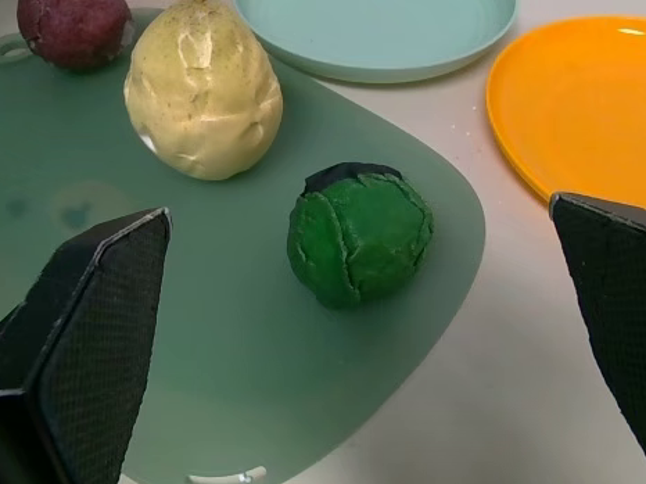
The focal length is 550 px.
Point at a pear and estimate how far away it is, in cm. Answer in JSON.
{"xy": [203, 94], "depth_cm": 22.8}
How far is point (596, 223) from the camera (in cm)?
8.5
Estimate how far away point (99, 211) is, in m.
0.26
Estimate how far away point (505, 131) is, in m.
0.29
